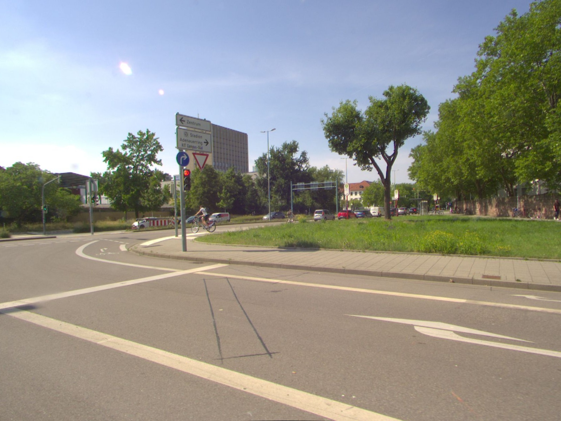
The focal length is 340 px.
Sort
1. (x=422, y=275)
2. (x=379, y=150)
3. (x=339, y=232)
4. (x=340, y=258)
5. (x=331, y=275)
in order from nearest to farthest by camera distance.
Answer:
(x=422, y=275) < (x=331, y=275) < (x=340, y=258) < (x=339, y=232) < (x=379, y=150)

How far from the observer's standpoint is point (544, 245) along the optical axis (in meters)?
11.0

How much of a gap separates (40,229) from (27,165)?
758 centimetres

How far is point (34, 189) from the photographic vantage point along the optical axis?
41048 millimetres

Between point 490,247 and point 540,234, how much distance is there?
22.6 feet

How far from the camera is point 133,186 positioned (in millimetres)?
52379

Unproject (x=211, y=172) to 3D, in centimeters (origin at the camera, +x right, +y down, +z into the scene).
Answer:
(-1418, -757, 7161)

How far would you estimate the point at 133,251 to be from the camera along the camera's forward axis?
1543 cm

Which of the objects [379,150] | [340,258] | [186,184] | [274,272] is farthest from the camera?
[186,184]

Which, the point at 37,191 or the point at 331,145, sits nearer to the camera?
the point at 331,145

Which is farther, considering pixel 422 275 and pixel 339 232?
pixel 339 232

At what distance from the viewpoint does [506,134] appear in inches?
1218

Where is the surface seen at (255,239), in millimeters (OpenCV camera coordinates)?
(-1112, 1272, 15602)

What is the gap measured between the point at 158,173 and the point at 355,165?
39.0 meters

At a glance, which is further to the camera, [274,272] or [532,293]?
[274,272]

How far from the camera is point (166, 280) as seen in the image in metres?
8.33

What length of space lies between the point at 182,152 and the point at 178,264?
15.4 ft

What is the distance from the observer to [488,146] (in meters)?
35.6

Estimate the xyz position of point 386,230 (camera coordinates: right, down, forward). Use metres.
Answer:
(5.37, 0.97, 17.29)

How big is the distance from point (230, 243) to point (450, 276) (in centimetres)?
970

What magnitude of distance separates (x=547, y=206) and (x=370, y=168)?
771 inches

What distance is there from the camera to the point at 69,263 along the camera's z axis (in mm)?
11771

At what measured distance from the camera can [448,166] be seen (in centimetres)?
4207
